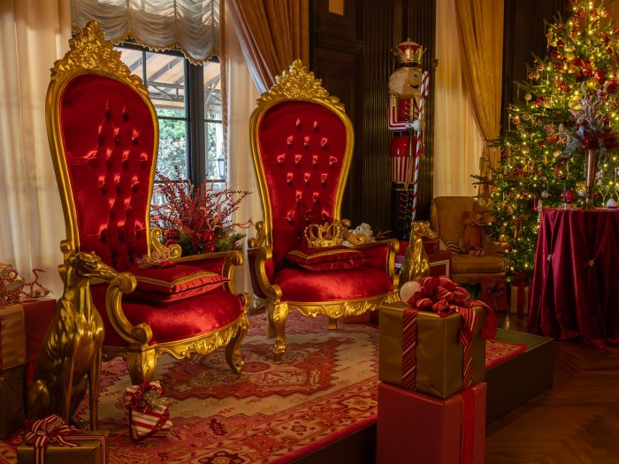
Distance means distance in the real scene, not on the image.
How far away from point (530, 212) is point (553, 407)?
2591 mm

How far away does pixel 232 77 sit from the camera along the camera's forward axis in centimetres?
421

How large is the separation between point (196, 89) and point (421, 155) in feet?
7.05

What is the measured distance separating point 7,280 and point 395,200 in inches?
151

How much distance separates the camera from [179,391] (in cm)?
252

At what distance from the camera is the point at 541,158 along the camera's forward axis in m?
4.95

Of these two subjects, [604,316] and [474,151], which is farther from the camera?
[474,151]

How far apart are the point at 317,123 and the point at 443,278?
169 centimetres

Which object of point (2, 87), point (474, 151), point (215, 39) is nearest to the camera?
point (2, 87)

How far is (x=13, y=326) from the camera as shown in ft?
6.63

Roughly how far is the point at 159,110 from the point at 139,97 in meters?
1.45

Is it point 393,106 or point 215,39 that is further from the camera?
point 393,106

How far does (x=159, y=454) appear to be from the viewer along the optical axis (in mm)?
1909

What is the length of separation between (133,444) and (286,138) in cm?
187

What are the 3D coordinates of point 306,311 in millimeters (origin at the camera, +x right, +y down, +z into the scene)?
(-15, 389, 2885)

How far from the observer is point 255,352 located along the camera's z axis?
307 centimetres

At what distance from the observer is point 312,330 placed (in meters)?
3.55

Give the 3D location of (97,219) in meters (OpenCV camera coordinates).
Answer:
(-0.89, -0.05, 2.49)

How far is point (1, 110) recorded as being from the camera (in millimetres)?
3210

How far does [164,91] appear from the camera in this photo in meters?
4.12

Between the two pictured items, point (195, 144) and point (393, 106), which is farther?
point (393, 106)

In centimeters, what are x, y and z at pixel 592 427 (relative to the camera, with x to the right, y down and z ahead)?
(118, 81, 244)

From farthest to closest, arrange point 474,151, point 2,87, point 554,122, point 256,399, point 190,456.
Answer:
point 474,151
point 554,122
point 2,87
point 256,399
point 190,456
